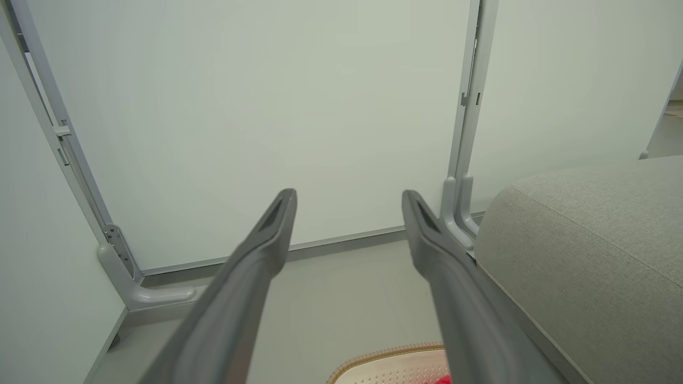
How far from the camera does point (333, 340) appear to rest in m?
0.609

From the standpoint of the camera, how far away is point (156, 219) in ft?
2.189

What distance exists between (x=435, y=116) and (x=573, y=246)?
455 millimetres

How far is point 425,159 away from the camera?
2.611 feet

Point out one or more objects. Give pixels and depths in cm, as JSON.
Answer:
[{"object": "basket", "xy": [389, 359], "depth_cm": 43.2}, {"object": "seat", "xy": [593, 250], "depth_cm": 40.3}]

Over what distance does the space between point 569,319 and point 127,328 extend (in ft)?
3.185

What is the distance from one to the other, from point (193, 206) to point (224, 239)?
4.97 inches

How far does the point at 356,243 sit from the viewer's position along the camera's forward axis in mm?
918

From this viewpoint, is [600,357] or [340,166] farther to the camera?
[340,166]

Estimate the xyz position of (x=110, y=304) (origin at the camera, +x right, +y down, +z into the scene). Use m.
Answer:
(-0.509, 0.265, 0.549)

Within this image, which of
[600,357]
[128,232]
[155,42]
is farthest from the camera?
[128,232]

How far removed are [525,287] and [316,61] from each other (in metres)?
0.666

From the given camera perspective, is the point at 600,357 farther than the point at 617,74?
No

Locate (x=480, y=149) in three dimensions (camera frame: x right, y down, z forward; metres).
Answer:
(0.444, -0.113, 0.831)

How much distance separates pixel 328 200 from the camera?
771 mm

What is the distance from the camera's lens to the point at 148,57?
52.5 centimetres

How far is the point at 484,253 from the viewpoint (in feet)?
2.072

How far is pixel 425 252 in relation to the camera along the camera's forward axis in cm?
8.3
